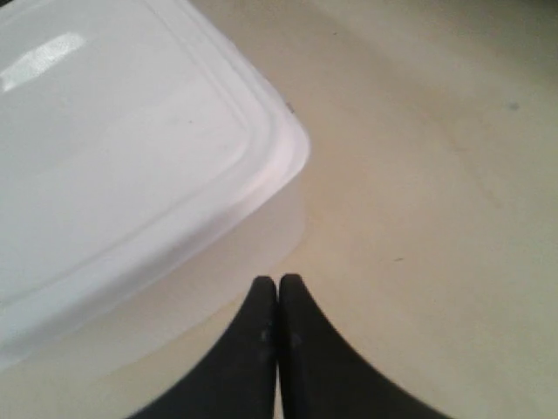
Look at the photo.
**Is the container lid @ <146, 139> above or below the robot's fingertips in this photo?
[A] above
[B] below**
A

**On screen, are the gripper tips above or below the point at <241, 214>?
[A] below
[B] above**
A

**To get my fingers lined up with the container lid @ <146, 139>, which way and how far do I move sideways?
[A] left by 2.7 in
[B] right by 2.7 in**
A

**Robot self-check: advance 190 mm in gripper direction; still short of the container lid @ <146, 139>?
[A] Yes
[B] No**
B

